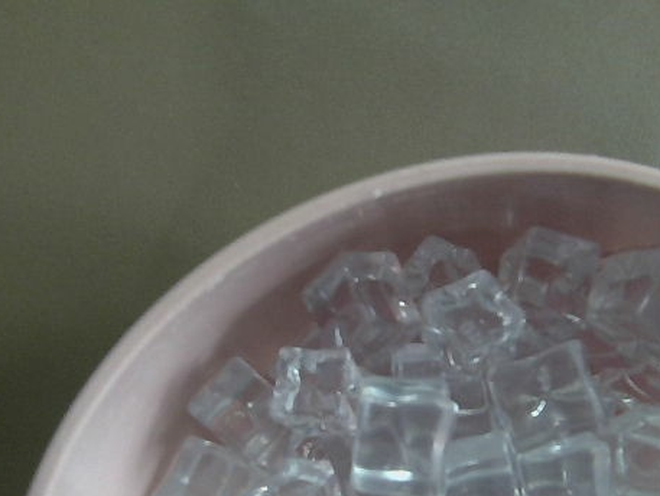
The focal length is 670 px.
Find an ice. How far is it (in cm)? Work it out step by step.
Pixel: (472, 321)
Edge pixels: (428, 343), (510, 299)
Apparent size = √((510 − 428)² + (343 − 299)²) = 93 px
Physical size ≈ 2.3 cm
Depth = focal length × physical size / apparent size = 670 × 2.3 / 93 = 16.6 cm
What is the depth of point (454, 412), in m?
0.165
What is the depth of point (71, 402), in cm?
21.4
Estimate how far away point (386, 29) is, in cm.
20.7
